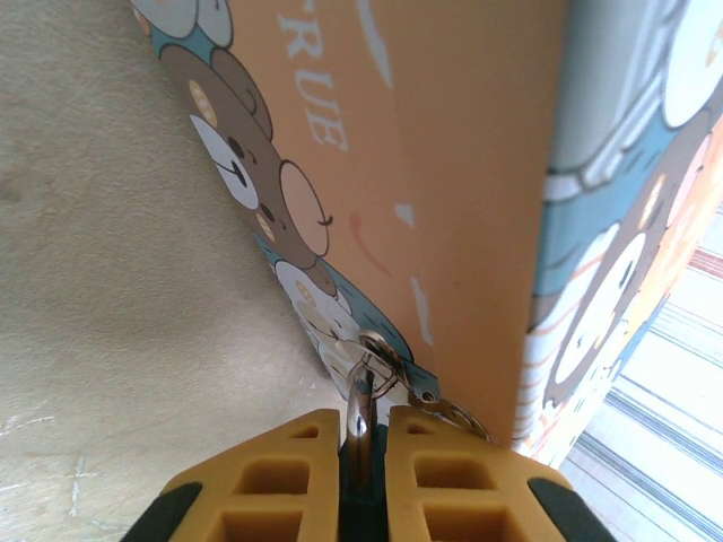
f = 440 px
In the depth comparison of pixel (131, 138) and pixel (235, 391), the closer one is pixel (131, 138).
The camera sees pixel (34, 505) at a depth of 10.9 cm.
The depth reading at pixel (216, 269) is 11.2 cm.
